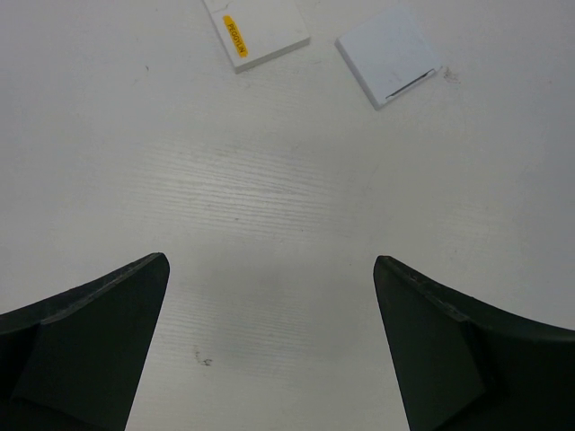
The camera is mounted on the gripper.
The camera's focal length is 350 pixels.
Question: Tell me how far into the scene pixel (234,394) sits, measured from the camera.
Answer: 31.1 cm

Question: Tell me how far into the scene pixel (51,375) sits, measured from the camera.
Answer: 7.7 cm

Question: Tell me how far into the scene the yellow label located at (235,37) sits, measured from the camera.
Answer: 30.8 cm

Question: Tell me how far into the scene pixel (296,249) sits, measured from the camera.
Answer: 32.0 cm

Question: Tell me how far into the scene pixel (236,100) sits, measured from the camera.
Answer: 31.8 cm

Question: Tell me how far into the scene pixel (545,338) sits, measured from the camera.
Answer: 5.7 cm

